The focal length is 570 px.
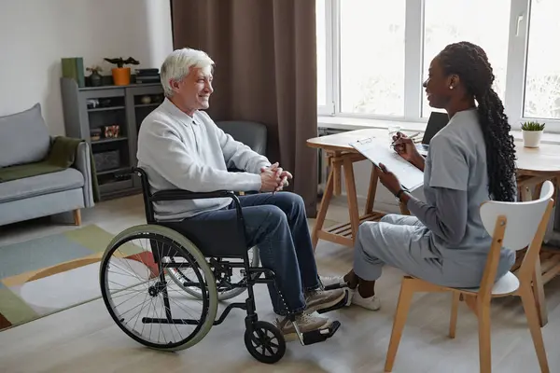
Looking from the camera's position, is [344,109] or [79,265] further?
[344,109]

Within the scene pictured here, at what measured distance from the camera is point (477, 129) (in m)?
1.67

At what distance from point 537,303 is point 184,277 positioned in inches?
57.6

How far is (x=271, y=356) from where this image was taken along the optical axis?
203 cm

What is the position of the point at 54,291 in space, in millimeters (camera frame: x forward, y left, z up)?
(2730, 1082, -504)

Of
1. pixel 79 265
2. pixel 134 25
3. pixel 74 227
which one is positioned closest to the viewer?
pixel 79 265

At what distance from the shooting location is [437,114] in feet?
8.91

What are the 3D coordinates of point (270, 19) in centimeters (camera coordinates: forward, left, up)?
(393, 7, 116)

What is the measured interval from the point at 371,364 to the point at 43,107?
11.2 ft

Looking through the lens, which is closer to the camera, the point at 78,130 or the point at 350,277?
the point at 350,277

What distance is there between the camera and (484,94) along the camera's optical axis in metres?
1.70

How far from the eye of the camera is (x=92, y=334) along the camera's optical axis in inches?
91.0

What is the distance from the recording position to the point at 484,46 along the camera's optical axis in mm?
3357

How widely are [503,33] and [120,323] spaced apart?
2586 mm

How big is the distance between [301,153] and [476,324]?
1839mm

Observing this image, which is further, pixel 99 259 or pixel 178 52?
pixel 99 259

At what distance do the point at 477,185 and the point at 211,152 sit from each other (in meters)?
1.06

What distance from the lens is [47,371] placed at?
2055mm

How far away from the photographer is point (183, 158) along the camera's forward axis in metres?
2.00

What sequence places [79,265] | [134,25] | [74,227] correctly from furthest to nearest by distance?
[134,25] > [74,227] > [79,265]

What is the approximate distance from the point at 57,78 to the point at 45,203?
1.25m

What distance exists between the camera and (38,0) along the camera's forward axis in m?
4.20

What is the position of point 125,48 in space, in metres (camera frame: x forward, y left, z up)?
(4.73, 1.29, 1.15)
